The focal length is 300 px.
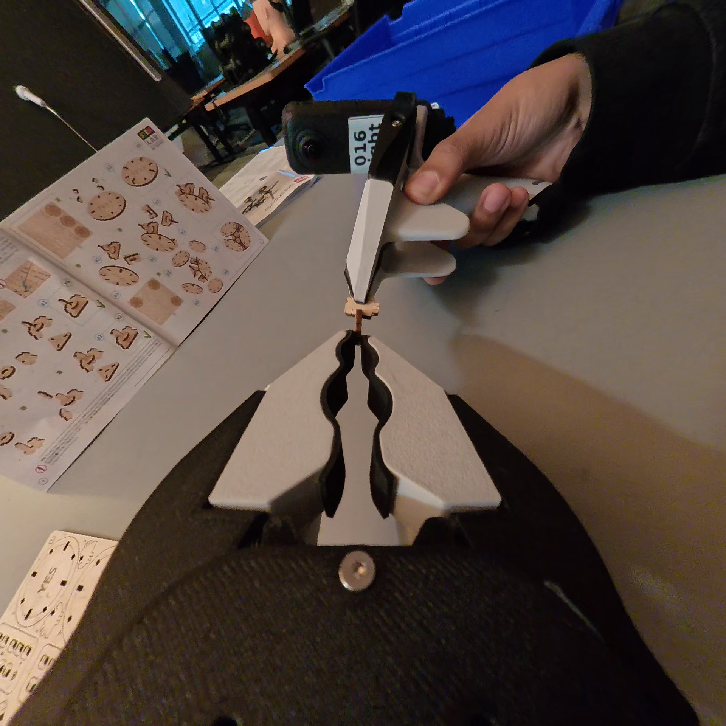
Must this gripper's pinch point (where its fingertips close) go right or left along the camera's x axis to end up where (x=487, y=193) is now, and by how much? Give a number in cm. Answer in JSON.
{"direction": "right", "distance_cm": 7.4}

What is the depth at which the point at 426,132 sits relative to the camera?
22.2 centimetres

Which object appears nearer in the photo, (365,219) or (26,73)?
(365,219)

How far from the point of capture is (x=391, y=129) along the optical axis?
6.33 inches

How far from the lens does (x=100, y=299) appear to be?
0.304 m

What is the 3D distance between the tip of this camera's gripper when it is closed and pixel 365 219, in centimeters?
5.8

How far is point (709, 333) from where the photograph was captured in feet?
0.482

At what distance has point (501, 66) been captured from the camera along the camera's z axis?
10.83 inches

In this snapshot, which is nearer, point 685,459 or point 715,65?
point 685,459

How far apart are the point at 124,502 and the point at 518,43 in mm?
497

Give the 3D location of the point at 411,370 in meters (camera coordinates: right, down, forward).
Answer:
(0.017, 0.003, 0.106)

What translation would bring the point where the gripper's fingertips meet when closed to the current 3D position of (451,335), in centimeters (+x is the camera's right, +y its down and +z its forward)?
(6.0, -0.4, 5.4)

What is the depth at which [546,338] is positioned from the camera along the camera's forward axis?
17.8 cm

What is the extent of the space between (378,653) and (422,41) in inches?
16.55

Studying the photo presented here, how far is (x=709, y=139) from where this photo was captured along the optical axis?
0.169 metres

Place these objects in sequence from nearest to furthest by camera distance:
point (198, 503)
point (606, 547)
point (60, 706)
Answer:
point (60, 706) → point (198, 503) → point (606, 547)

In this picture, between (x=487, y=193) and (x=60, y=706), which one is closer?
(x=60, y=706)

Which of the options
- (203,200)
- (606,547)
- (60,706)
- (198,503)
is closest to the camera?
(60,706)

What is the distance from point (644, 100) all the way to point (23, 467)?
536 mm

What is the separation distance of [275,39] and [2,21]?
259.0 cm

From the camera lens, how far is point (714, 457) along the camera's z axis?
122 mm

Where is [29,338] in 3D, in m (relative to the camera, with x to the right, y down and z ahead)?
(-0.306, -0.022, 0.280)

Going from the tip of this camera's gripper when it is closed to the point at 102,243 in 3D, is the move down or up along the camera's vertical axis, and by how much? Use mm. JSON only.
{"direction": "up", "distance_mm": 105}

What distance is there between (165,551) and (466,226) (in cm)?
17.5

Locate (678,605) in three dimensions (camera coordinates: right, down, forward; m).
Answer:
(0.108, 0.083, 0.105)

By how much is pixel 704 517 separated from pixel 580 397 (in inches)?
2.34

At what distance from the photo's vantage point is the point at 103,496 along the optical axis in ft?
0.828
